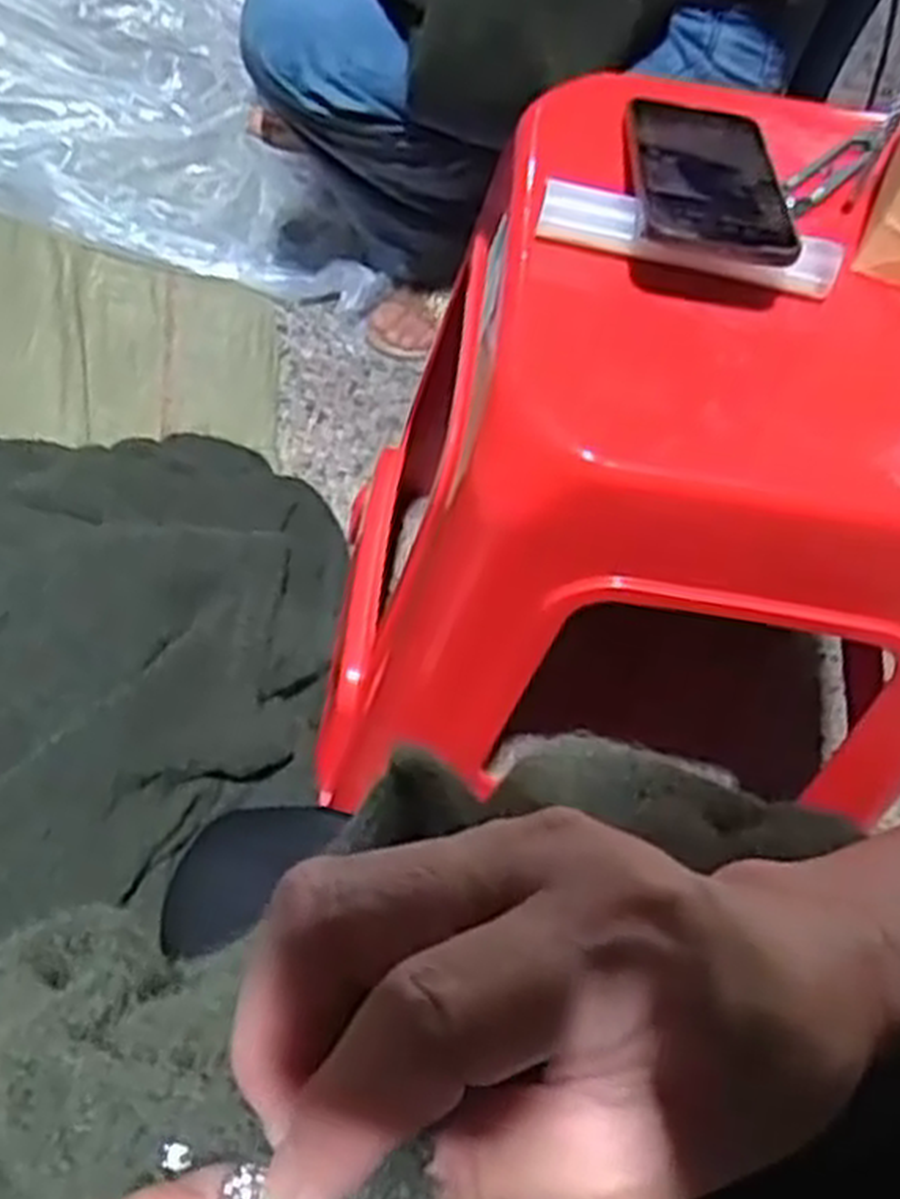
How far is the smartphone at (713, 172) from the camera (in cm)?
61.7
